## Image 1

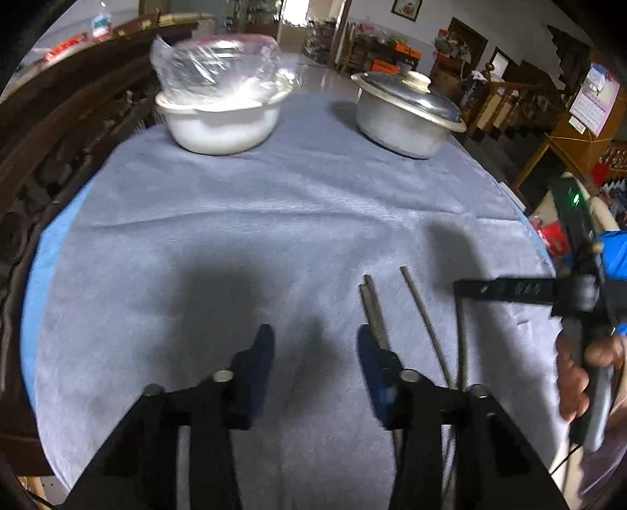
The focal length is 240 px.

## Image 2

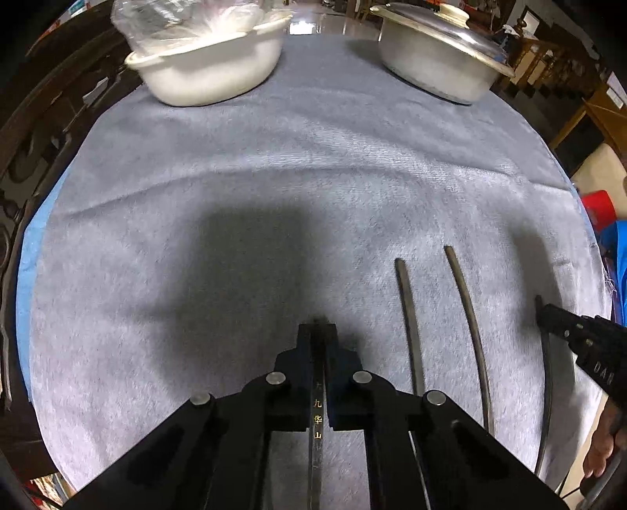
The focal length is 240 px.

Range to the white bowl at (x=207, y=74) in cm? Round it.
15 centimeters

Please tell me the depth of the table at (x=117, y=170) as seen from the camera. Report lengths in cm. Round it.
16 centimeters

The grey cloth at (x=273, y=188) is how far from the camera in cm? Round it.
16 centimeters

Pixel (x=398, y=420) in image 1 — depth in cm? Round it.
7 centimeters

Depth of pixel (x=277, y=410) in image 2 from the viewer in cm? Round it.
7 centimeters

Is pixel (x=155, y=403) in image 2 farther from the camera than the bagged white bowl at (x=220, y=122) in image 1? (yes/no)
no

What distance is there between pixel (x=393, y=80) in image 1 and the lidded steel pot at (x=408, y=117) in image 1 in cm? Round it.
8 centimeters

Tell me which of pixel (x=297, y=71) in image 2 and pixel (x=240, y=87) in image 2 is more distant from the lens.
pixel (x=297, y=71) in image 2

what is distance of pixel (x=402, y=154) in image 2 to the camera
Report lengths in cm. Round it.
18 centimeters

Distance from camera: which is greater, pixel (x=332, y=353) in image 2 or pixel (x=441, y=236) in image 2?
pixel (x=441, y=236) in image 2

